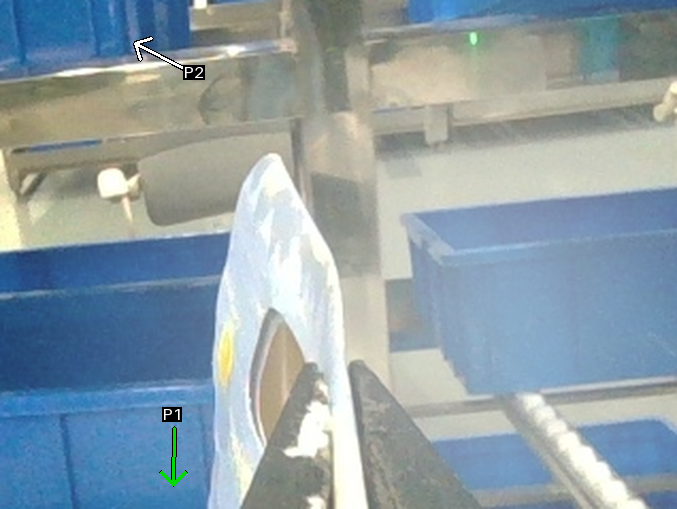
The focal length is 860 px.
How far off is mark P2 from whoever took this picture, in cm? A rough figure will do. The camera is separated from mark P2 by 72 cm.
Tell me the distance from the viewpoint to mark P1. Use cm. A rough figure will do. Along the camera's viewing axis, mark P1 is 61 cm out.
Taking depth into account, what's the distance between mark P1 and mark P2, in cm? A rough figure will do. From mark P1 to mark P2 it is 37 cm.
